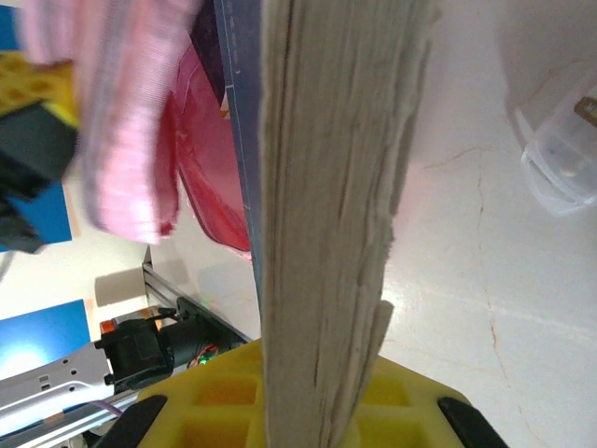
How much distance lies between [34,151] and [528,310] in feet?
0.931

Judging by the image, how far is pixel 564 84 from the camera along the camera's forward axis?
6.67 inches

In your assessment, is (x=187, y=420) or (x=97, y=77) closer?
(x=187, y=420)

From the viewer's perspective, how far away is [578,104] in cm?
16.6

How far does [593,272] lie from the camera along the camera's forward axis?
172 millimetres

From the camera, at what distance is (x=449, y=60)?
209mm

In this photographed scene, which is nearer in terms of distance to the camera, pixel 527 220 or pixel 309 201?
pixel 309 201

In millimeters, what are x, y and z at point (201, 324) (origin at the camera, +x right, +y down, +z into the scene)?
(-143, 153, 550)

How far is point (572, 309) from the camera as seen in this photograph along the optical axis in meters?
0.182

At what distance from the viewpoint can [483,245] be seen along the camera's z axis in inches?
8.34

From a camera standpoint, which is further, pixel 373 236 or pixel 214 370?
pixel 214 370

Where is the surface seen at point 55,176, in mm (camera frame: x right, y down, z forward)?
(-144, -27, 217)

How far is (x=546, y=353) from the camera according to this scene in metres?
0.195

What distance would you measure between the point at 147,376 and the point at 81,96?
1.316 feet

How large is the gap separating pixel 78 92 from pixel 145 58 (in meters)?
0.056

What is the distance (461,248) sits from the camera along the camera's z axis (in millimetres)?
223
